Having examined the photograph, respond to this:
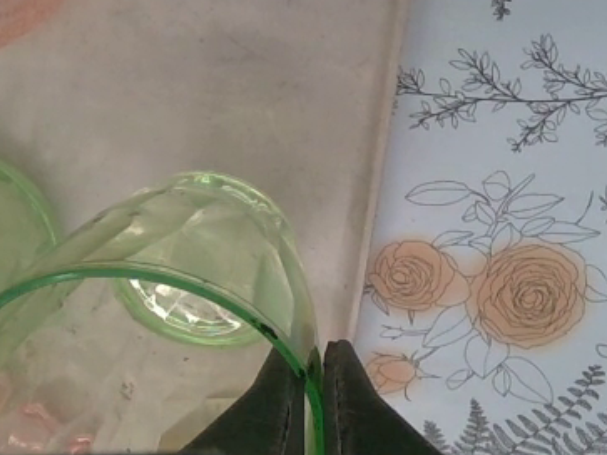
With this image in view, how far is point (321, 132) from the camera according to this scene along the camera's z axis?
0.209 m

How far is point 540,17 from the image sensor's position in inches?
7.62

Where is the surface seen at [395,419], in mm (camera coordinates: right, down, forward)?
(13, 28, 94)

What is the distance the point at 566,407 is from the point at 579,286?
48 millimetres

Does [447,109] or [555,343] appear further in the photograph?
[555,343]

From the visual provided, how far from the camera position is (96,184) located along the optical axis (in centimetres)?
22.3

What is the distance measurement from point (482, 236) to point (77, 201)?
0.448 feet

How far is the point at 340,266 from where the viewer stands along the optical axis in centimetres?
22.2

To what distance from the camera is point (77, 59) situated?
0.690 ft

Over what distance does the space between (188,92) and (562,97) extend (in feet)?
0.379

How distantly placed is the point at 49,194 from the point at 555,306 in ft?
0.581

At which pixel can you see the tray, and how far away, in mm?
[208,35], 203 mm

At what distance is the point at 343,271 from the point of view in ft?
0.731

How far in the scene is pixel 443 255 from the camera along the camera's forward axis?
0.221 m

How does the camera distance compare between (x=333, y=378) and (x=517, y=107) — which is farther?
(x=517, y=107)

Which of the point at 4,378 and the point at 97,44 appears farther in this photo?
the point at 97,44

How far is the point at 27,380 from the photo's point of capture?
0.486ft

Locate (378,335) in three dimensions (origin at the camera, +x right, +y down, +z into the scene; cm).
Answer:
(2.7, 3.9, 23.3)
